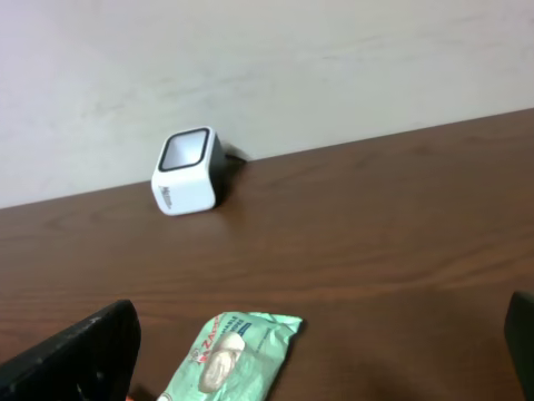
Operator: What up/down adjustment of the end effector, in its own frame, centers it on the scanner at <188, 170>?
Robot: down by 0.099 m
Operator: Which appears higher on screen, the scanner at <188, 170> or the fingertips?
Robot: the scanner at <188, 170>
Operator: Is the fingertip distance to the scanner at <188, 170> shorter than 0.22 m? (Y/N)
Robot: N
